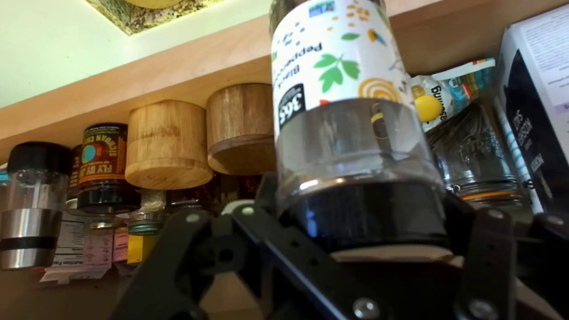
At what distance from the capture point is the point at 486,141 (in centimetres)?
36.5

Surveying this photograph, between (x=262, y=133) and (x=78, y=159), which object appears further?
(x=78, y=159)

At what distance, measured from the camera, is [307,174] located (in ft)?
0.411

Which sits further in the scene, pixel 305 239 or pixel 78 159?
pixel 78 159

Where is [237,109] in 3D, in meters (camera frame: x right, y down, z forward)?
(-0.046, -0.048, 0.306)

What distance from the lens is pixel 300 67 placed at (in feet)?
0.496

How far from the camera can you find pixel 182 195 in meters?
0.418

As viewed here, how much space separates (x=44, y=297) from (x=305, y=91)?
1.677 ft

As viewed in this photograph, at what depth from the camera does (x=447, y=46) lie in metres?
0.296

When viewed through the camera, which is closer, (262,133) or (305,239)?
(305,239)

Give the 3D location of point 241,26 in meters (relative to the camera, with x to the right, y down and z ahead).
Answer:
(-0.040, -0.118, 0.286)

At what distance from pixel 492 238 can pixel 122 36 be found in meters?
0.894

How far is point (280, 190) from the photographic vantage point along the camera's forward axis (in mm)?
134

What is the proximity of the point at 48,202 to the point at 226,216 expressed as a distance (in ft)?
1.172

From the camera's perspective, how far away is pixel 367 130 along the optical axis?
0.419 ft

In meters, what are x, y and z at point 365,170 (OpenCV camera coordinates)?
(0.029, 0.003, 0.119)

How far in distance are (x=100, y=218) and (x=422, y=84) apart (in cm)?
43.1

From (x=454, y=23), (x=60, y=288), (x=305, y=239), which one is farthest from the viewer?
(x=60, y=288)

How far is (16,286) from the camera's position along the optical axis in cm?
42.6

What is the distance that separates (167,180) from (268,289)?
272mm

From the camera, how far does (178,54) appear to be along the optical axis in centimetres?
30.3

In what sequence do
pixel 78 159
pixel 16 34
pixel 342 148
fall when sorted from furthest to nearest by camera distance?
1. pixel 16 34
2. pixel 78 159
3. pixel 342 148

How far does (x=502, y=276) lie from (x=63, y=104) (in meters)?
0.394
